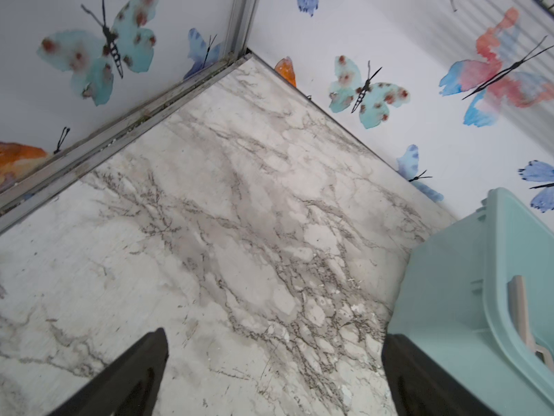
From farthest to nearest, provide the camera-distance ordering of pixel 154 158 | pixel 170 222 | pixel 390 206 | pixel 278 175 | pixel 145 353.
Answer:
1. pixel 390 206
2. pixel 278 175
3. pixel 154 158
4. pixel 170 222
5. pixel 145 353

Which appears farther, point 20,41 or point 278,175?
point 278,175

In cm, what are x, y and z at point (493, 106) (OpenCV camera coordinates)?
(35.3, -15.4, 38.6)

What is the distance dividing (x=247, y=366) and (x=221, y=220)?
14.7 cm

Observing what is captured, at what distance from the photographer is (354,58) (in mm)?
414

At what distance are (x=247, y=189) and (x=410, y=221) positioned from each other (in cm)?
30.8

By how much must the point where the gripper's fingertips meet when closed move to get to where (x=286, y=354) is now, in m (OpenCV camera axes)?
(0.011, 0.091, 0.148)

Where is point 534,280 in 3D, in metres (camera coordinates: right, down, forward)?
(0.346, 0.091, 0.315)

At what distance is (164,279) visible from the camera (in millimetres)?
228

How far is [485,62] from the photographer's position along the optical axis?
0.358 m

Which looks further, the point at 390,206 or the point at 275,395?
the point at 390,206

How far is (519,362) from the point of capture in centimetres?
16.6

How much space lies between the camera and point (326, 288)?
0.971 ft

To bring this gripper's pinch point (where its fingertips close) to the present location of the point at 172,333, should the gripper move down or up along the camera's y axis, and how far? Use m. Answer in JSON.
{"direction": "down", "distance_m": 0.056}

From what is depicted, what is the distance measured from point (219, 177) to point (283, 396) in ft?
0.784

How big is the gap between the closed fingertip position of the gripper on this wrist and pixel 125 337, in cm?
17.2

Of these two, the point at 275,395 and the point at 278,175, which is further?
the point at 278,175

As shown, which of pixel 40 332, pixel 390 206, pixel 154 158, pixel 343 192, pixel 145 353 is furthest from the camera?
pixel 390 206

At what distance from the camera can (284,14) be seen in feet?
1.355

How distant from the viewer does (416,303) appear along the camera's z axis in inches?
11.16

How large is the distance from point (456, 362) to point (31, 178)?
48.6 cm

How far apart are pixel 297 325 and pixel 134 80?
35.9cm

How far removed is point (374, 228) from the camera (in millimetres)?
381

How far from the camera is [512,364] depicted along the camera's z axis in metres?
0.169

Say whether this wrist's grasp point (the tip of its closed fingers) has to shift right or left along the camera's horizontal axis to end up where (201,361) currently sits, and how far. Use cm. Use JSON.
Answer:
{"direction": "left", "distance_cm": 6.8}

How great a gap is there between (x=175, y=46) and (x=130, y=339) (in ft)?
1.174

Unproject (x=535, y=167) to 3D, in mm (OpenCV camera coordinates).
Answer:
(448, -66, 411)
